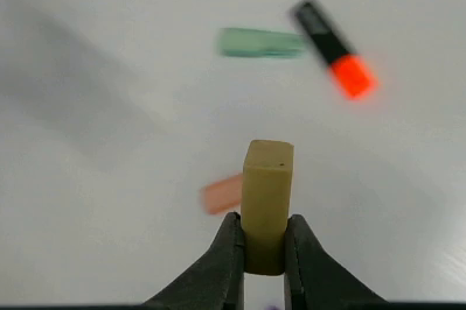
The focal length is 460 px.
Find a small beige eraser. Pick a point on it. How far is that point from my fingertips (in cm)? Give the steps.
Where the fingertips would meet: at (266, 224), depth: about 14.9 cm
Small beige eraser: at (268, 184), depth: about 12.3 cm
Ahead = object depth - fingertip depth = 12.3 - 14.9 = -2.6 cm
Right of the fingertips: about 0.1 cm
Down from the fingertips: about -1.4 cm
Straight-line distance = sqrt(ahead^2 + right^2 + down^2) = sqrt((-2.6)^2 + 0.1^2 + (-1.4)^2) = 3.0 cm
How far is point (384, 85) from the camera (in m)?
0.401
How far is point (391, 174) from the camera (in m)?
0.388
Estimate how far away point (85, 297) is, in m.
0.464
